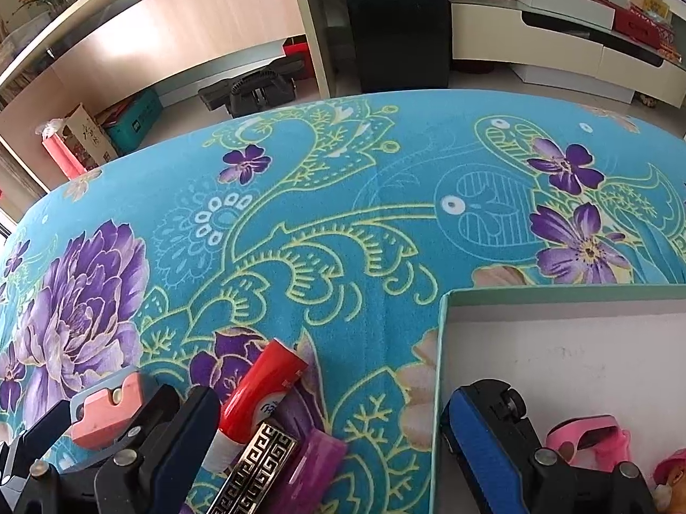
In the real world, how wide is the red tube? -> ~1.8 cm
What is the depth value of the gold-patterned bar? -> ~12.8 cm
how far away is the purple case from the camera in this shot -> ~12.8 cm
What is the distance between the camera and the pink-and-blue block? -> ~14.9 cm
